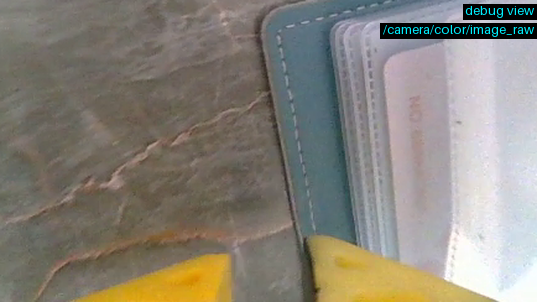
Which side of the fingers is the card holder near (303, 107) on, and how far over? The lateral offset of the card holder near (303, 107) from the gripper fingertips is 0.8 centimeters to the right.
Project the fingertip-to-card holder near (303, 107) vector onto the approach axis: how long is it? Measured along the approach axis, the fingertips are short of the card holder near (303, 107) by 2.3 centimeters.
